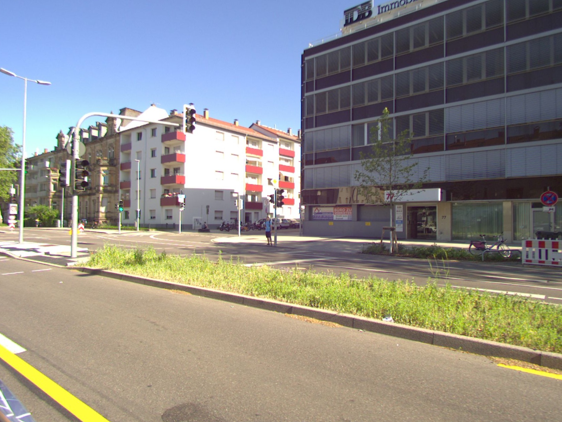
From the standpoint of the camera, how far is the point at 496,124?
913 inches

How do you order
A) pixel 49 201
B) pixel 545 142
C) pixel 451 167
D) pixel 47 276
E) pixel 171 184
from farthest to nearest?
1. pixel 49 201
2. pixel 171 184
3. pixel 451 167
4. pixel 545 142
5. pixel 47 276

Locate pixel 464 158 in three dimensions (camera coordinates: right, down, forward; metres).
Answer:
(12.54, -3.45, 24.25)

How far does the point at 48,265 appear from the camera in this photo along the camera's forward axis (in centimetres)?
1106

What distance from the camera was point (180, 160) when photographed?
1766 inches

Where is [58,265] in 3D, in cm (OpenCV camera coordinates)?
(-698, 167, 1088)

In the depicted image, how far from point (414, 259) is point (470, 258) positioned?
248 centimetres

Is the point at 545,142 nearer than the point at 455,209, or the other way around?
the point at 545,142

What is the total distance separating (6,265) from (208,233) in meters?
28.8

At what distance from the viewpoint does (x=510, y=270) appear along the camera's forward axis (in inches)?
477

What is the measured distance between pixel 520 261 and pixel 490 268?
3.19m

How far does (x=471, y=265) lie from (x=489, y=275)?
11.2ft

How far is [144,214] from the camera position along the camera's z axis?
48394mm

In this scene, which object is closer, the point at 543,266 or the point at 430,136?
the point at 543,266

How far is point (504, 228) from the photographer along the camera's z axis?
23379mm

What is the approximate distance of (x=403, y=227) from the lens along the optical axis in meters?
27.1

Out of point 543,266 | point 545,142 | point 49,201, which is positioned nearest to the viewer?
point 543,266

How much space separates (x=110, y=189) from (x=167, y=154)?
41.2 ft

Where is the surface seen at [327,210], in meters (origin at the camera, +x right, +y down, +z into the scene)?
(4.18, -0.08, 31.72)

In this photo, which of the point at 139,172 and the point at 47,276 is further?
the point at 139,172

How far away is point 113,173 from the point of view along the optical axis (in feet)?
175

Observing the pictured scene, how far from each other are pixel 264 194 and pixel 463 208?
35.0m

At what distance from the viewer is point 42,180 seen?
2679 inches
